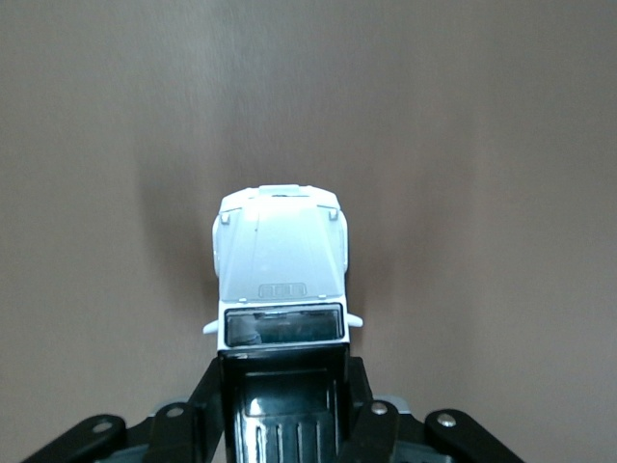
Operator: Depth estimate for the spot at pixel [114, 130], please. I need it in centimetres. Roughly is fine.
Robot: 15 centimetres
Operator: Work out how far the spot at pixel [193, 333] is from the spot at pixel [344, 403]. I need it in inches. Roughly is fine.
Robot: 3 inches
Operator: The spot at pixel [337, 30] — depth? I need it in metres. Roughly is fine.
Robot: 0.15 metres
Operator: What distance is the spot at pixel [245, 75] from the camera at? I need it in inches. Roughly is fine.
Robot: 6 inches
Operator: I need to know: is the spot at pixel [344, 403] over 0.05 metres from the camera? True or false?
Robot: True
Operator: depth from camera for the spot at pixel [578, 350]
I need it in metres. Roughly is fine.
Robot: 0.18 metres
